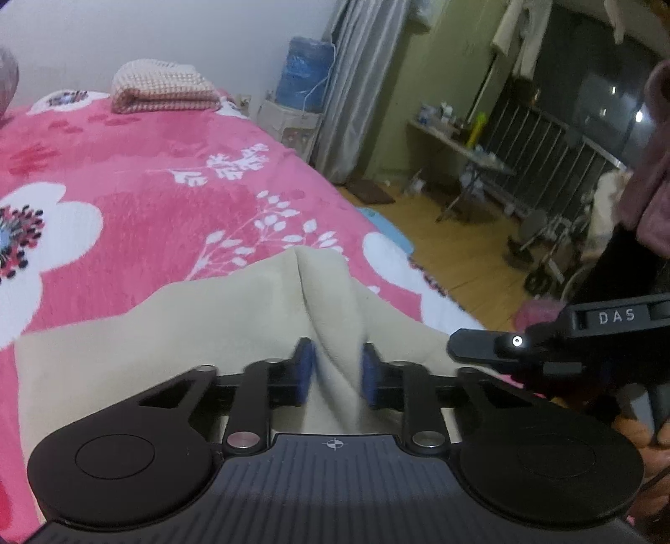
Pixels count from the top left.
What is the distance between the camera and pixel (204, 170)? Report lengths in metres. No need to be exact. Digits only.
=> 0.3
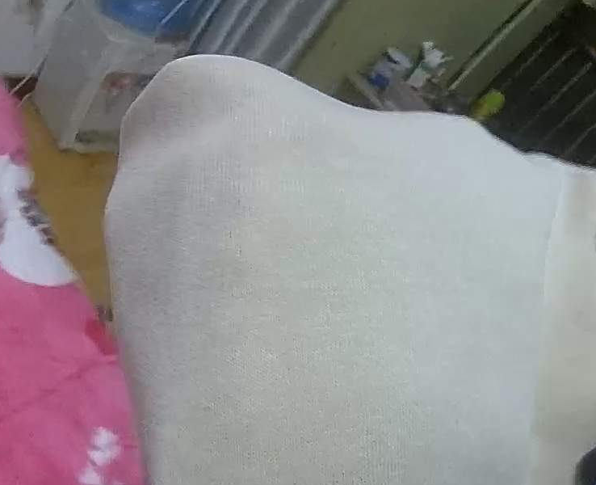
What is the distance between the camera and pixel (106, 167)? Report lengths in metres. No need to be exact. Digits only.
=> 1.6
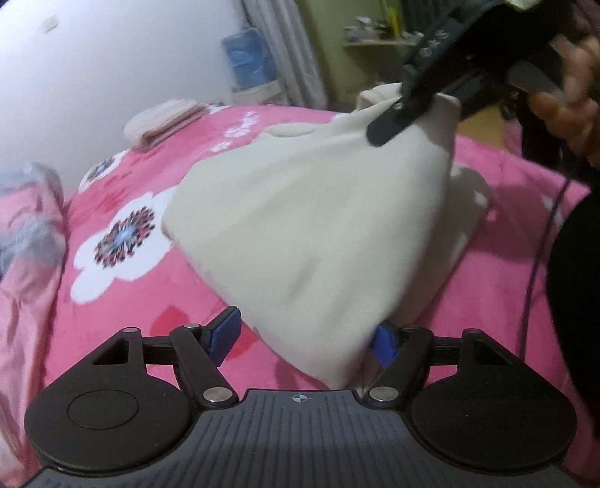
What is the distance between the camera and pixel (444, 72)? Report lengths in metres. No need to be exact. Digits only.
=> 0.1
